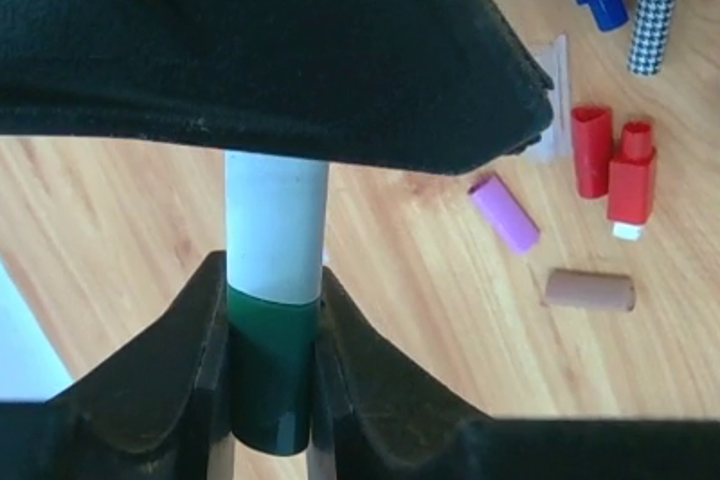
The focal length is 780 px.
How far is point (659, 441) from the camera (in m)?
0.034
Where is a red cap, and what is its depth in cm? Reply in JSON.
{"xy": [593, 115], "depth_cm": 25.4}
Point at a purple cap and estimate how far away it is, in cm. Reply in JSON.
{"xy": [497, 204], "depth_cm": 29.0}
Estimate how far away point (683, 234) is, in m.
0.261
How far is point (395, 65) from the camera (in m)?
0.075
